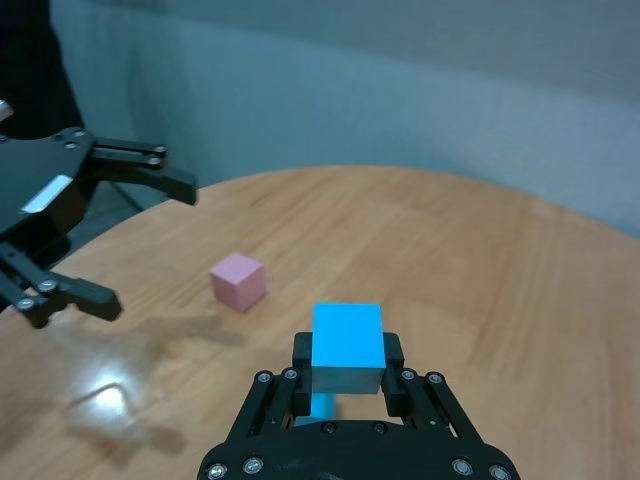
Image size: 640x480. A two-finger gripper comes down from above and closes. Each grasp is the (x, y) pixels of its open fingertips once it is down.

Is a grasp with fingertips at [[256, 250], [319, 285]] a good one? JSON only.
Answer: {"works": false, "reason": "misses"}

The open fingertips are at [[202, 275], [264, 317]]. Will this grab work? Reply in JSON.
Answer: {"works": true}

